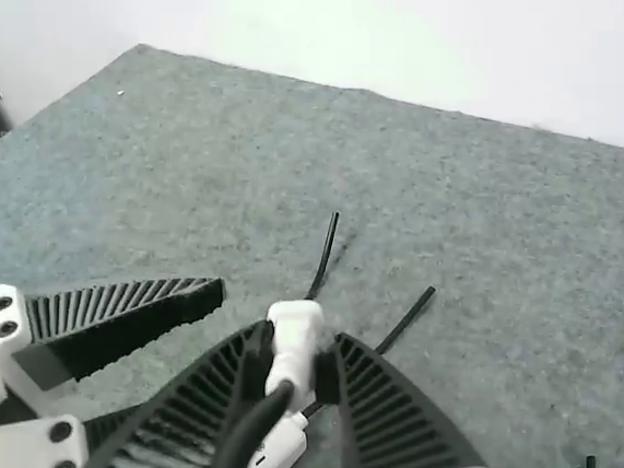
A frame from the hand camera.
Q1. What depth would a depth sensor at the camera report for the plug at pixel (292, 326)? Give it in centimeters. No need to be exact.
A1. roughly 12 centimeters

Q2. How much farther into the scene does the spot at pixel (218, 78) lie than the spot at pixel (252, 420)? Give it in centimeters. No need to be exact.
A2. roughly 52 centimeters

Q3. What's the distance from my viewpoint to the spot at pixel (2, 186)? Give it in centimeters. No need to be exact.
A3. roughly 53 centimeters

Q4. i need the depth for the spot at pixel (262, 454)
Give it in centimeters. No need to be exact.
A4. roughly 28 centimeters

Q5. what is distance of the spot at pixel (98, 207) to the camera
Give it in centimeters. No need to be exact.
A5. roughly 48 centimeters

Q6. Could you check if the spot at pixel (595, 411) is closer to the camera than 20 centimeters? Answer yes or no.
A6. no

Q7. Has the spot at pixel (1, 381) got more than 30 centimeters of space between it and the camera? Answer yes or no.
A7. no

